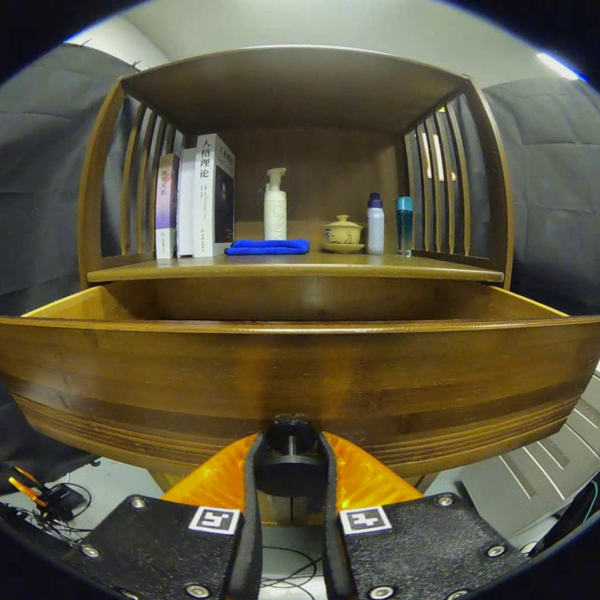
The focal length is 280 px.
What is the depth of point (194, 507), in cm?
6.3
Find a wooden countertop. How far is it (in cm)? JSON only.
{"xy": [295, 268], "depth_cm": 29.4}
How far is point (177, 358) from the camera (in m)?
0.136
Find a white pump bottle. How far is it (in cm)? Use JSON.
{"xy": [275, 206], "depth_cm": 49.2}
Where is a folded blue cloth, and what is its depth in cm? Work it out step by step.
Pixel: (268, 247)
Opposite edges: (228, 248), (309, 246)
Span in the image = √((309 − 228)² + (248 − 246)²) = 81 px
Real span ≈ 14.3 cm
Depth = focal length × real span / span in the image = 280 × 14.3 / 81 = 49.4 cm
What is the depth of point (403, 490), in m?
0.075
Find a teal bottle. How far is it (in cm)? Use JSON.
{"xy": [404, 226], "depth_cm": 51.3}
